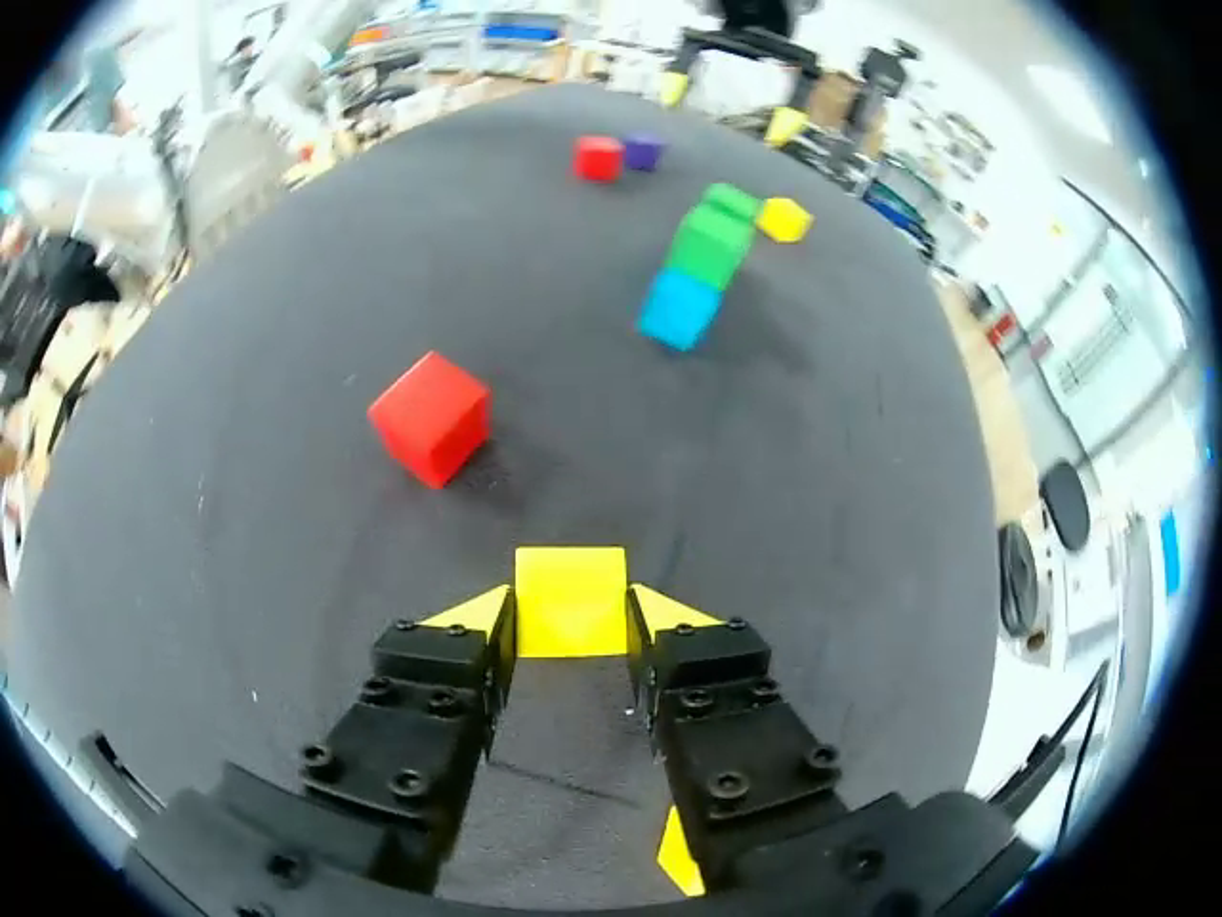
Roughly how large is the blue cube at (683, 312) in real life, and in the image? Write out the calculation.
True size ≈ 3.3 cm
Edges: (647, 296), (710, 325)
Size in the image = √((710 - 647)² + (325 - 296)²) = 69 px
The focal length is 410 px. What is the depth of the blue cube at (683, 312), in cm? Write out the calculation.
Distance from the camera = focal length · true size / size in the image = 410 · 3.3 / 69 = 19.6 cm
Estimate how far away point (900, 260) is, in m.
0.383
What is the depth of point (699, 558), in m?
0.151
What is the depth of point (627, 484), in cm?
16.1
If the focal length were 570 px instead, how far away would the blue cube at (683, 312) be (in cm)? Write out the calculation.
Distance from the camera = focal length · true size / size in the image = 570 · 3.3 / 69 = 27.3 cm
